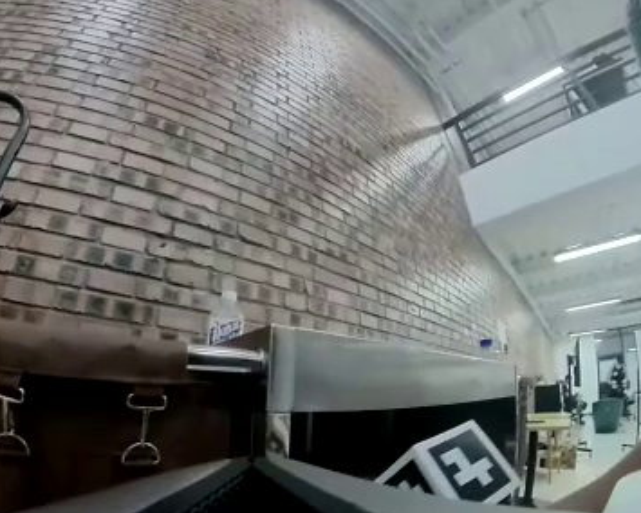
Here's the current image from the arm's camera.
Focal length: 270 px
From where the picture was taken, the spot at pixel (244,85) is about 110 cm away.
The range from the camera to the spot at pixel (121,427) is 14 cm.
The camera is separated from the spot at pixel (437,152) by 264 cm.
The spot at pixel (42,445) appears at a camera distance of 10 cm.
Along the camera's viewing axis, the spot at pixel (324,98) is 150 cm out.
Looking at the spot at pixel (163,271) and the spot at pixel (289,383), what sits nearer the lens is the spot at pixel (289,383).
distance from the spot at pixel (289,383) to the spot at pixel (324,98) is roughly 162 cm
